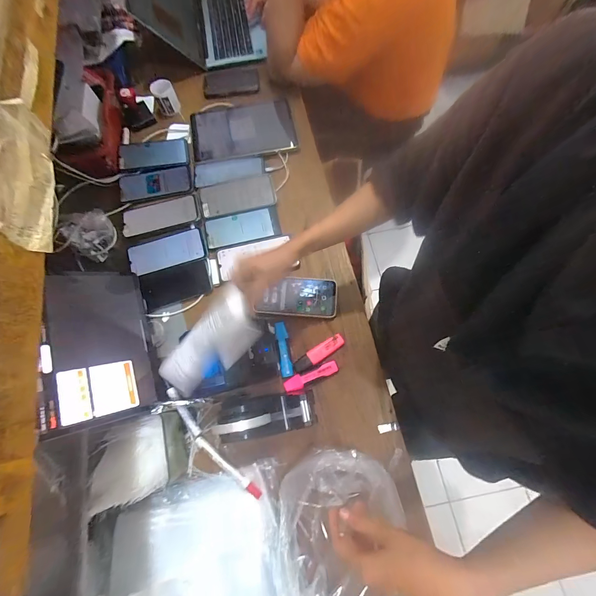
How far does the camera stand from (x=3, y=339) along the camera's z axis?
0.722 ft

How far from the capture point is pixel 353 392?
563 mm

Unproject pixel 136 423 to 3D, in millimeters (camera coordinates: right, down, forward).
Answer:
(-267, 207, 495)

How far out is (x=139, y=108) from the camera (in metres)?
0.806

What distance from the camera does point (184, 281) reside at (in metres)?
0.623

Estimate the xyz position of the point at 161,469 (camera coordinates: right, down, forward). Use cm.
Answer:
(-21.1, 26.5, 46.3)

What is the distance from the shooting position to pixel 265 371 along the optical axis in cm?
54.6

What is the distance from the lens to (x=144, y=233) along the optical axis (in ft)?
2.127

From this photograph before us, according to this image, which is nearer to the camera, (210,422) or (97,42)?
(210,422)

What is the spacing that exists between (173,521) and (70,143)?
29.01 inches

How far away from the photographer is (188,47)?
0.982 meters

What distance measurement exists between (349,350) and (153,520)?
1.427 ft

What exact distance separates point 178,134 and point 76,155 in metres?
0.234

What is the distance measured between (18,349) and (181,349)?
21.7 centimetres

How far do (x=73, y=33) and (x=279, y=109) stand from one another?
0.482m

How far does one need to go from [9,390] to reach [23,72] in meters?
0.314

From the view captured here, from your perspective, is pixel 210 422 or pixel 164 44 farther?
pixel 164 44

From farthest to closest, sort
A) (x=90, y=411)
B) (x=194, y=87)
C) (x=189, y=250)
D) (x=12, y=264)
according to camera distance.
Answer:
(x=194, y=87)
(x=189, y=250)
(x=90, y=411)
(x=12, y=264)

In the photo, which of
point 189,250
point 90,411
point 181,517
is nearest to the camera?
point 90,411

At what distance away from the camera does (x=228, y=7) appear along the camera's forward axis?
95.1cm

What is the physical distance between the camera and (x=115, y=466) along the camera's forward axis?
0.459 meters

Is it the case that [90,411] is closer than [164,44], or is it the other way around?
[90,411]

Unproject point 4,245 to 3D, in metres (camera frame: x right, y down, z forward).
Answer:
(-0.234, -0.042, 0.239)
